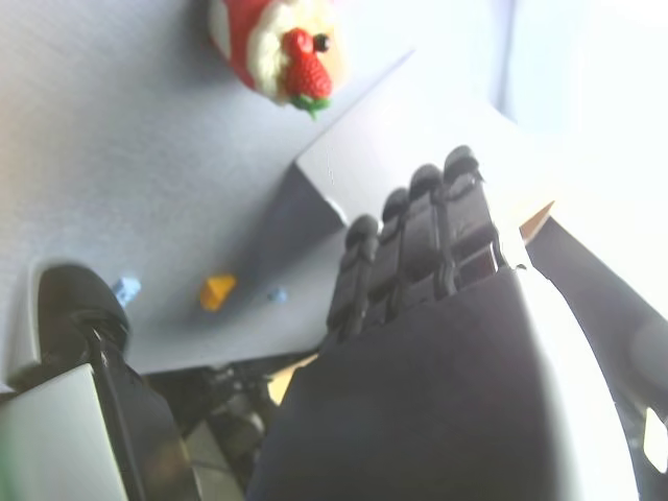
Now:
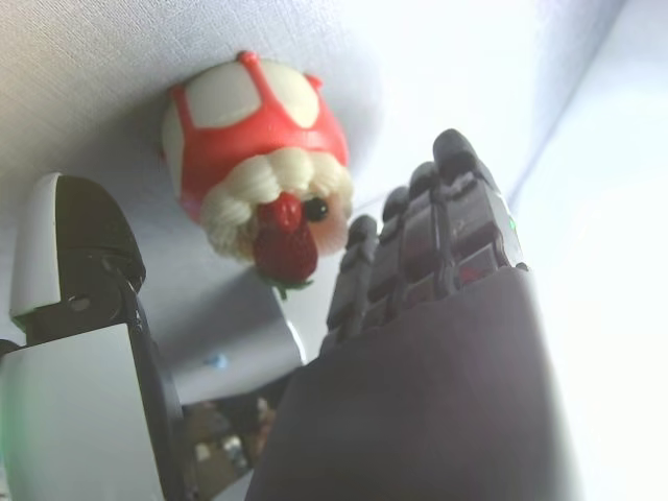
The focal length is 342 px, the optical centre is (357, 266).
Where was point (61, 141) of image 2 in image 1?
[146, 34]
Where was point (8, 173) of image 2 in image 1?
[117, 66]
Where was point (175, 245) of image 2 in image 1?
[227, 142]
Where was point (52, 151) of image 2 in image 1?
[141, 44]
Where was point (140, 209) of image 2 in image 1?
[199, 100]
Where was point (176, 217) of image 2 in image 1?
[224, 109]
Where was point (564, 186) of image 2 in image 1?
[541, 46]
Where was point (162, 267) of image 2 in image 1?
[220, 167]
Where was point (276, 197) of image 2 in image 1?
[293, 29]
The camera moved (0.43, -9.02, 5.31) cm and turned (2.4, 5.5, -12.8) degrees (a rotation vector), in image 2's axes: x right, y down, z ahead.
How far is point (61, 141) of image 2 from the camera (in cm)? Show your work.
Same point in image 1: (146, 34)
Lens distortion: small
Corrected for the turn = (146, 34) rotated by (-2.4, -5.5, 12.8) degrees = (164, -4)
Shift in y = -4 - 141 = -145 px
Pixels from centre = -4 - 266 = -270 px
Depth = (focal length × move down - pixels from centre × move ahead) / shift = (342 × (-9.02) - (-270) × 5.31) / (-145) = (-3084.84 - (-1433.7)) / (-145) = -1651.14 / (-145) = 11.4 cm
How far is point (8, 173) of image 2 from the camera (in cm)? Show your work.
Same point in image 1: (117, 66)
Lens distortion: too large to triangulate
Depth by eye ≈ 11.3 cm
